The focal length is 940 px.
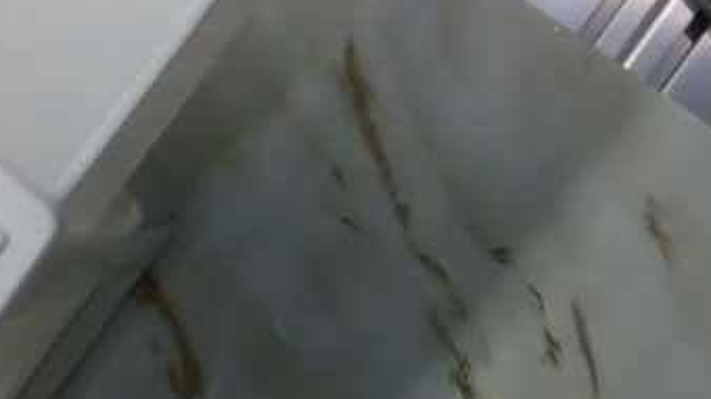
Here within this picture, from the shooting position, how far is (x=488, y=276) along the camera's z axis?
475 millimetres

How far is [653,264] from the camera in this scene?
0.473 m

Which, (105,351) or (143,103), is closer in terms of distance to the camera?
(143,103)

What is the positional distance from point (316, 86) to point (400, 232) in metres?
0.084

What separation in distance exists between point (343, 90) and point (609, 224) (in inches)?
5.79

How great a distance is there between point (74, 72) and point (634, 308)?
0.948 feet

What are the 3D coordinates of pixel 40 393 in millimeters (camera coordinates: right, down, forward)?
(-161, 99, 472)

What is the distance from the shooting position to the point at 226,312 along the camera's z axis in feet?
1.567

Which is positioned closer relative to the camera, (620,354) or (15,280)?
(15,280)

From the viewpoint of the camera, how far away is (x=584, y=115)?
1.552 ft

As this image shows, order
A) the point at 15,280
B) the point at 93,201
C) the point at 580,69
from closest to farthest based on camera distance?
the point at 15,280
the point at 93,201
the point at 580,69

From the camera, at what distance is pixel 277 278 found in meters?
0.477

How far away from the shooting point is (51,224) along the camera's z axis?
0.909 feet

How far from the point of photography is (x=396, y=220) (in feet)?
1.560

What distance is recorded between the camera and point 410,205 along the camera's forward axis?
47.5cm

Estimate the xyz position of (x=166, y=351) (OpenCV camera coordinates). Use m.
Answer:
(-0.097, 0.079, 0.478)

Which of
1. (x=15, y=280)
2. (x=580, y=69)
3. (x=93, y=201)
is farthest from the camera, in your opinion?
(x=580, y=69)

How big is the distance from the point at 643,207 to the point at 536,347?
0.086 m

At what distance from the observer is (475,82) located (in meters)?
0.474

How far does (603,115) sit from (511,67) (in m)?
0.051

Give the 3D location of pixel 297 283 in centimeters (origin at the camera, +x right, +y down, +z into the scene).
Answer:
(-2.9, 4.3, 47.7)

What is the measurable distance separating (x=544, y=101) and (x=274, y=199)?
0.465 feet
